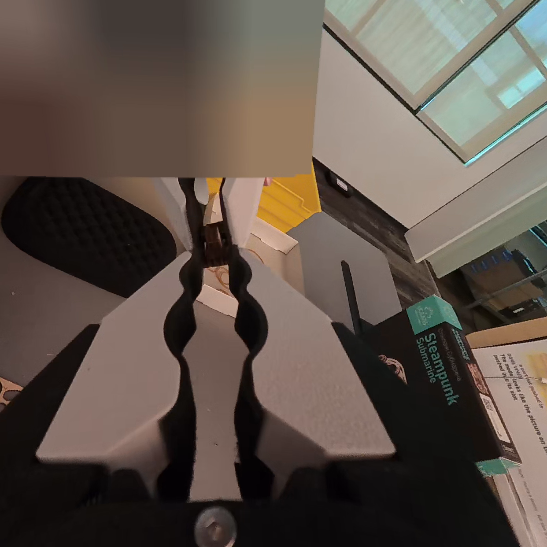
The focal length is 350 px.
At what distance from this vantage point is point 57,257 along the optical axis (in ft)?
1.06

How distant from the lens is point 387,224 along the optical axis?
12.040 ft

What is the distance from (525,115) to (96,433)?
3.86m

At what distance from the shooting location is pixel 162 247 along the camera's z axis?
1.378ft

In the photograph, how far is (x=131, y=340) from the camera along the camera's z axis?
3.31 inches

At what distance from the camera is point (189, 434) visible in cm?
32.6

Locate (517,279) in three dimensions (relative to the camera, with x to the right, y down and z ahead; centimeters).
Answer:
(205.3, 6.4, 346.3)

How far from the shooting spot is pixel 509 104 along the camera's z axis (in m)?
3.09

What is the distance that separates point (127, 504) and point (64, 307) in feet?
1.06

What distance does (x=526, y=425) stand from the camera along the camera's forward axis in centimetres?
43.2

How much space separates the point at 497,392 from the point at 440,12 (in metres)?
2.95

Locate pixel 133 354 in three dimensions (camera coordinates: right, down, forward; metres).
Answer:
(-0.034, 0.020, 0.080)

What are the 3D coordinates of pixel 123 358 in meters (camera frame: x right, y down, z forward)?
(-0.036, 0.020, 0.078)

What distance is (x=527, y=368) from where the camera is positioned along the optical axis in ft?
1.54

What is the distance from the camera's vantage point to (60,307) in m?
0.31
